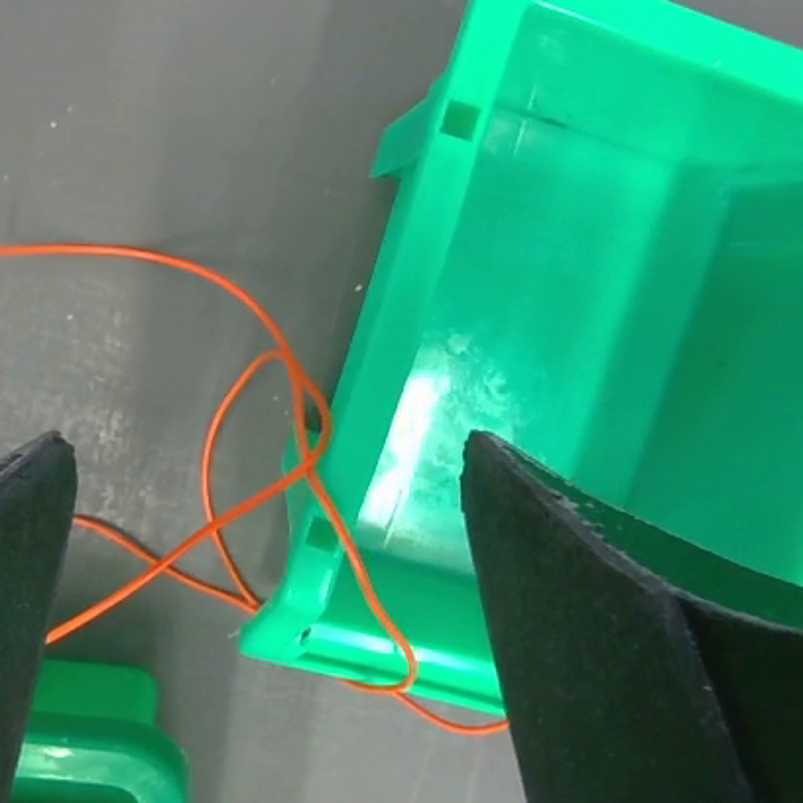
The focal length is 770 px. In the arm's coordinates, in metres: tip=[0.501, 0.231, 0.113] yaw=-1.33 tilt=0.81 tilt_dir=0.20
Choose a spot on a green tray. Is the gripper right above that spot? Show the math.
Green tray: pixel (644, 278)
Where the gripper would land: (257, 392)
Gap right in the image: about 0.118 m
Gap up in the image: about 0.036 m
Image right, in the arm's axes = (cos(yaw), sin(yaw)) = (cos(-1.33), sin(-1.33)) = (0.238, -0.971)
Image up, in the arm's axes = (-sin(yaw), cos(yaw)) = (0.971, 0.238)
Move = gap right * image right + gap up * image up = 0.118 * (0.238, -0.971) + 0.036 * (0.971, 0.238) = (0.063, -0.106) m
New position = tip + move = (0.501, 0.231) + (0.063, -0.106) = (0.564, 0.125) m
Length of the move = sqrt(0.063^2 + (-0.106)^2) = 0.123 m
Lined up (within 0.02 m)? 0.123 >= 0.02, so no
